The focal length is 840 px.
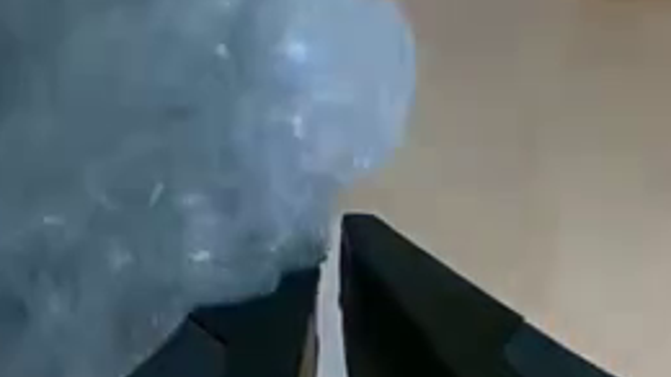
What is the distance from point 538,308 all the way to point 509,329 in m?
0.14

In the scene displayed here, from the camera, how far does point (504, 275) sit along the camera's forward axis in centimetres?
21.3

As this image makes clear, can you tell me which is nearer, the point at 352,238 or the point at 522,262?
the point at 352,238

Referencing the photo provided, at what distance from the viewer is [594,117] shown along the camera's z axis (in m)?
0.23

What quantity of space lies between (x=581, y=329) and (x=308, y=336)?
158mm

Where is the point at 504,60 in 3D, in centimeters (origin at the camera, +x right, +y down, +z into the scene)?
(4.3, -3.3, 21.9)

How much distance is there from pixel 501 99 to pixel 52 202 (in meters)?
0.15

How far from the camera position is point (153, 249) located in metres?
0.10

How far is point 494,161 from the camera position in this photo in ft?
0.71

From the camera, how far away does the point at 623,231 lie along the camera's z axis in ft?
0.73

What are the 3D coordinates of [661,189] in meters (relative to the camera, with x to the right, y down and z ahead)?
(0.085, 0.000, 0.228)

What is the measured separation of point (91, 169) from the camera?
9.5 centimetres

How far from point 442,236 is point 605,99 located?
59 mm

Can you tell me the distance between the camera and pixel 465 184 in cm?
21.3

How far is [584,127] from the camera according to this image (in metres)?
0.22

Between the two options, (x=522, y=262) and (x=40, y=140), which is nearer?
(x=40, y=140)

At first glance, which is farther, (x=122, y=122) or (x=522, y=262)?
(x=522, y=262)

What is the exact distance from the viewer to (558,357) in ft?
0.23

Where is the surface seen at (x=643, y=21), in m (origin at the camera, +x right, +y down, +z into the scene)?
(0.083, -0.046, 0.231)

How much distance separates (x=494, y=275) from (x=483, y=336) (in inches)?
5.56

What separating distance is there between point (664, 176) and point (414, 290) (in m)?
0.17
